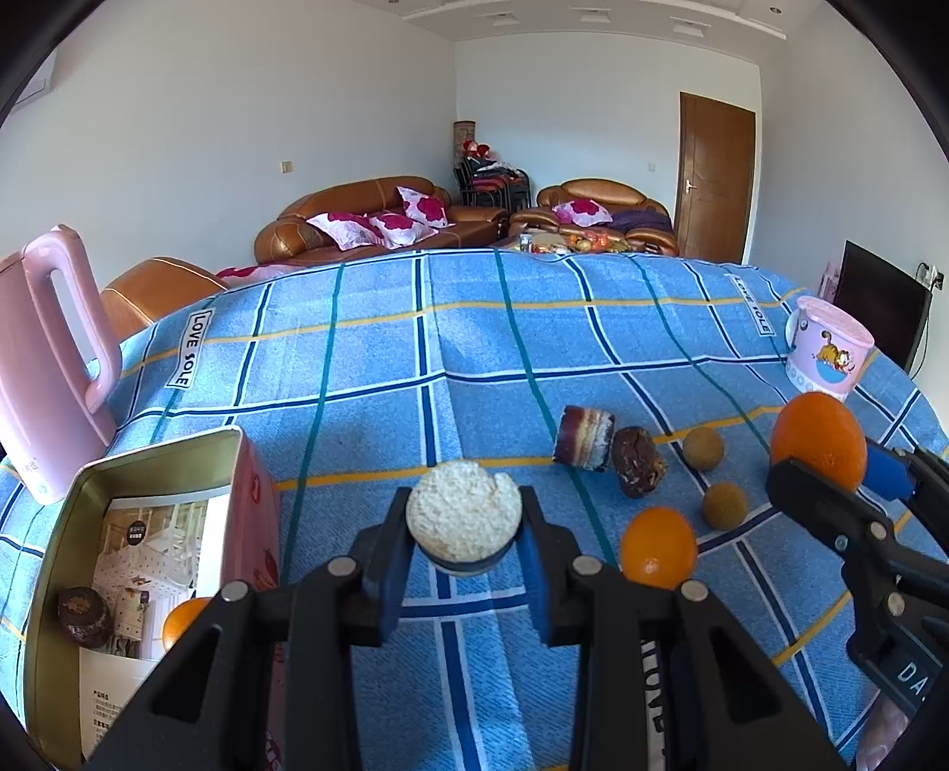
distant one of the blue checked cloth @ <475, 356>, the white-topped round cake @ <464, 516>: The blue checked cloth
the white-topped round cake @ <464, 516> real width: 3 centimeters
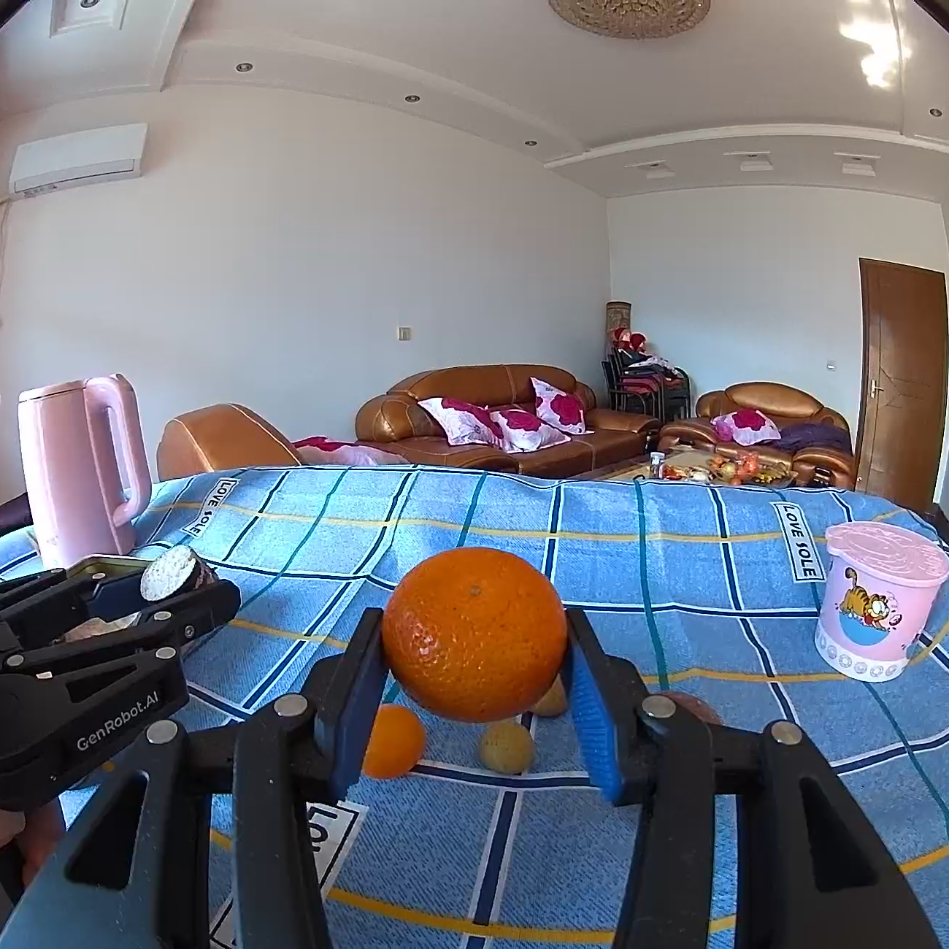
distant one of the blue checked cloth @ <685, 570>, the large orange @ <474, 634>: The blue checked cloth
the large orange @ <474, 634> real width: 5 centimeters
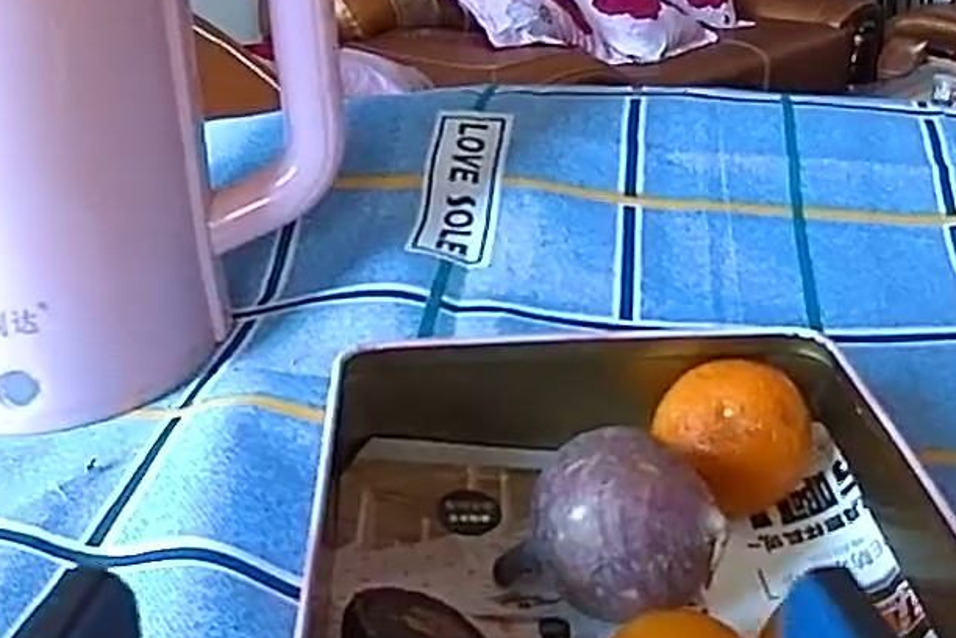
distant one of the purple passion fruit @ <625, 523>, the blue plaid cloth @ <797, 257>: The blue plaid cloth
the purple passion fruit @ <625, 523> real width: 5 centimeters
